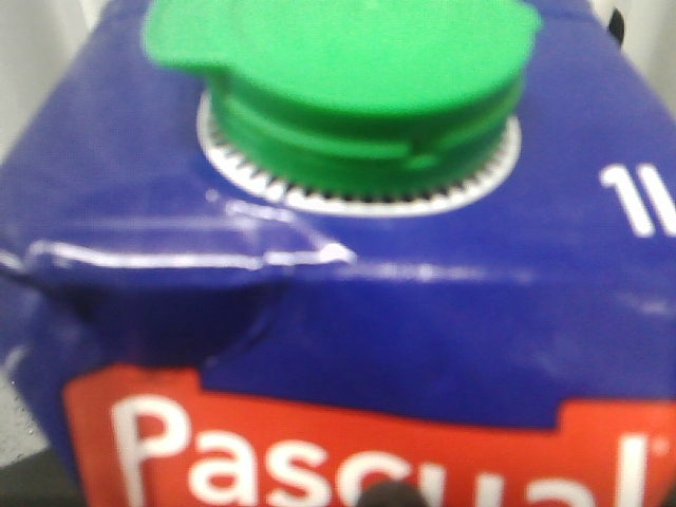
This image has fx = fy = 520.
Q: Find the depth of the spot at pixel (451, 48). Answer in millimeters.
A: 34 millimeters
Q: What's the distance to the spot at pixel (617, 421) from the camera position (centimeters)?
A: 3.0 centimeters
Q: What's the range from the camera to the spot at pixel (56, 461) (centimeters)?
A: 5.5 centimeters
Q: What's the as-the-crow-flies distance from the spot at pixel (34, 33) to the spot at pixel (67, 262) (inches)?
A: 20.3 inches
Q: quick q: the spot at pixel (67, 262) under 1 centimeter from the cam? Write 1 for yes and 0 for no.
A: 0
